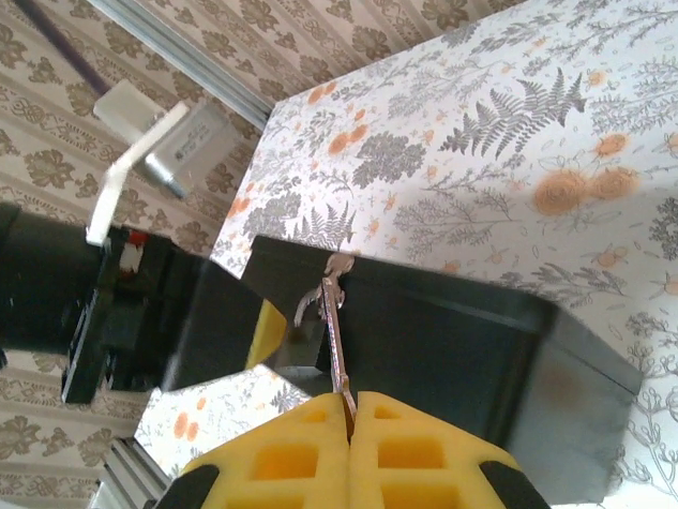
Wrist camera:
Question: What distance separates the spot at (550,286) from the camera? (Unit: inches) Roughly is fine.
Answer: 13 in

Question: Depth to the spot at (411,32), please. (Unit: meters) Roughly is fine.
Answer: 0.63 m

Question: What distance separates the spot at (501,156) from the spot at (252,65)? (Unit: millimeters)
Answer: 595 mm

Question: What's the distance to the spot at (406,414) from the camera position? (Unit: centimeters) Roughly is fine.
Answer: 8 cm

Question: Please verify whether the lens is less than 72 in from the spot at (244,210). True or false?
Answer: True

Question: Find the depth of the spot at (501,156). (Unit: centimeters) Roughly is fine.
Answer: 43 cm

